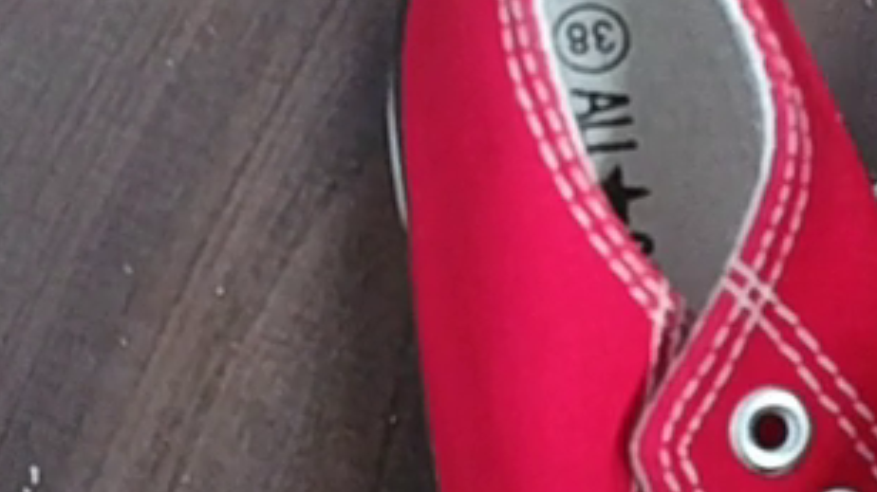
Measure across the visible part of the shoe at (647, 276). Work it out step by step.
Real size ≈ 6.1 cm
Edge pixels: (422, 351), (876, 200)
Size in pixels = √((876 − 422)² + (351 − 200)²) = 478 px
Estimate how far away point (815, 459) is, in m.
0.109
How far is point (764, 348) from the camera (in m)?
0.109
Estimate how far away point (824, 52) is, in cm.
18.1
